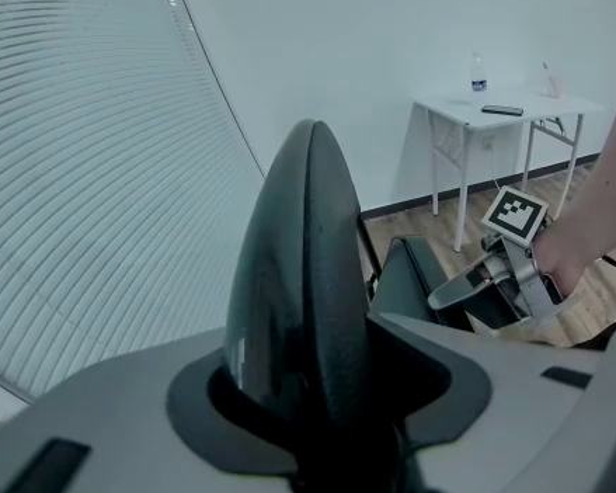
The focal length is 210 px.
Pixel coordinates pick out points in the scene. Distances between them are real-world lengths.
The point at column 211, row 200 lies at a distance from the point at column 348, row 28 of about 1.056 metres.
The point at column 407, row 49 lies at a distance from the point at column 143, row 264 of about 1.417 metres.
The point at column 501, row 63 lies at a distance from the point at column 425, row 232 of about 1.190 metres.
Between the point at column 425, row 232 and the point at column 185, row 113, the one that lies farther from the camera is the point at column 425, row 232.
